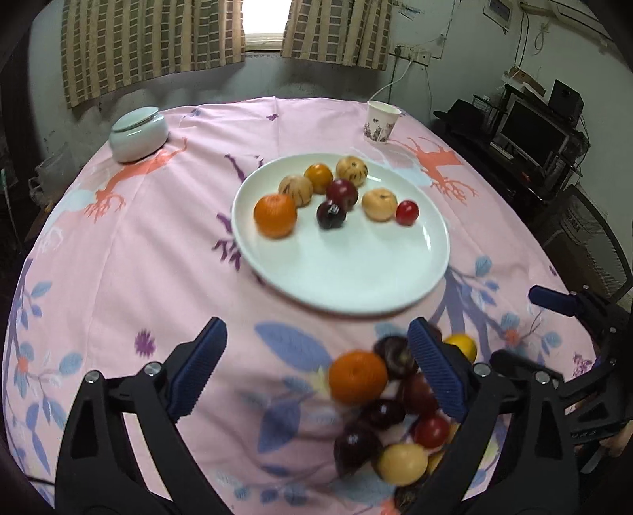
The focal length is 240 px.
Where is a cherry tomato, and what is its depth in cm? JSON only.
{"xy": [407, 211], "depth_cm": 29.0}
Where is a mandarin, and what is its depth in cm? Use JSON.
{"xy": [357, 378], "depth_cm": 15.8}
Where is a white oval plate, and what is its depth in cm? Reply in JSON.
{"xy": [366, 267], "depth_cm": 25.6}
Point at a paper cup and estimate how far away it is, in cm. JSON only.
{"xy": [383, 115], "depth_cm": 41.0}
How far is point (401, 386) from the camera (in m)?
0.175
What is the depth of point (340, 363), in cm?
16.9
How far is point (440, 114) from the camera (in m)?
1.067
